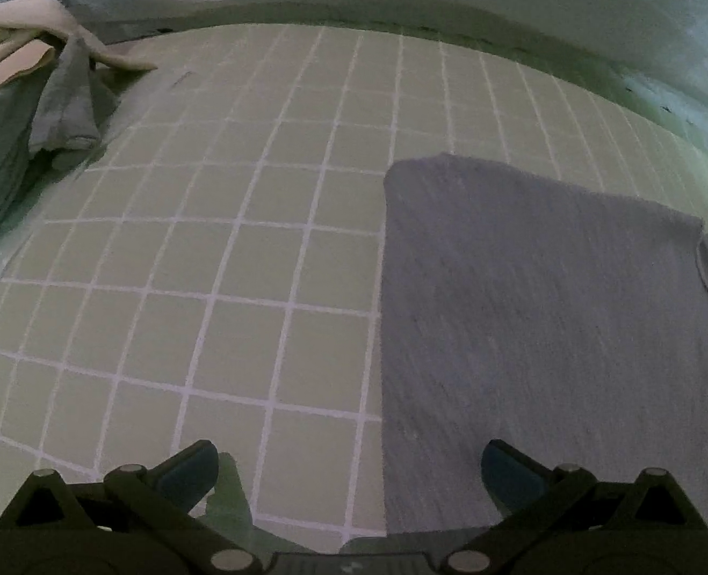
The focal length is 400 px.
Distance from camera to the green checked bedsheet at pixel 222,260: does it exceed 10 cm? Yes.
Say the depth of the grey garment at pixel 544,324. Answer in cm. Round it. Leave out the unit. 19
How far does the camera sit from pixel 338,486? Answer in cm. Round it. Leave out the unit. 15
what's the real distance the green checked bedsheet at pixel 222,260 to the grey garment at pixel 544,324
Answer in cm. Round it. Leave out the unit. 17
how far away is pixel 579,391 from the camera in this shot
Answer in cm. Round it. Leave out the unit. 17
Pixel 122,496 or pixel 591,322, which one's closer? pixel 122,496
